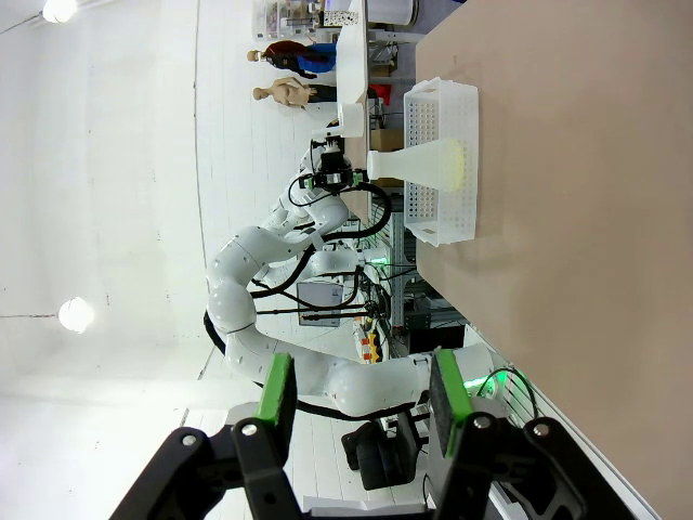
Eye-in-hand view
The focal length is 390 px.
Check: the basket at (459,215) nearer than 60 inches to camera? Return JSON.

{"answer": true}

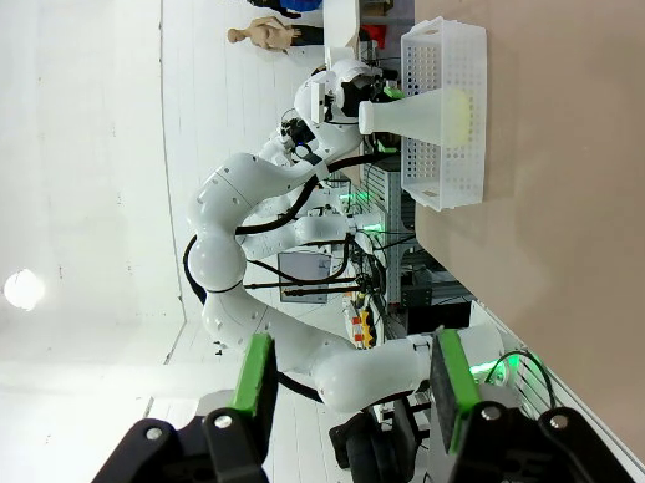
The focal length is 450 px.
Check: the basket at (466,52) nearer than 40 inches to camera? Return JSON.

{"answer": true}

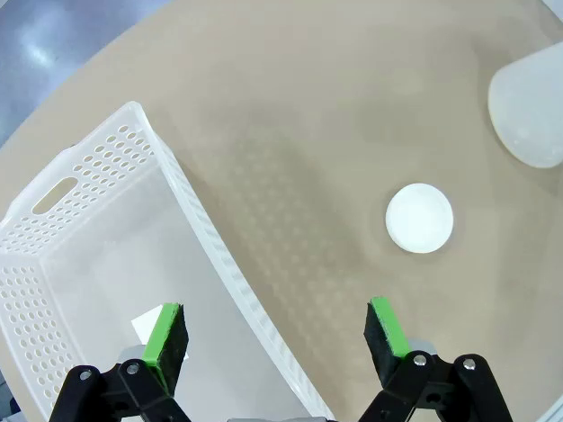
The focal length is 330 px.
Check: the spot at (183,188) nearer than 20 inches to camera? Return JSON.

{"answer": true}

